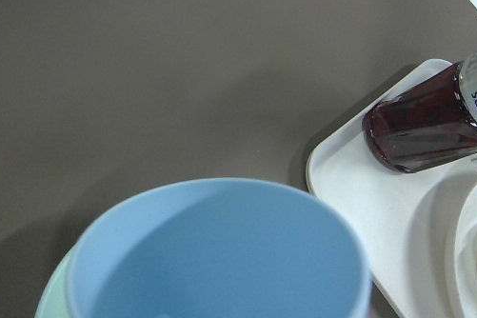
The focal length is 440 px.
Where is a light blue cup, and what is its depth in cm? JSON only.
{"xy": [226, 254], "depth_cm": 16.7}
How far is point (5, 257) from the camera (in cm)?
27.5
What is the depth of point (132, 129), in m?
0.33
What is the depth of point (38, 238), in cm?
28.5
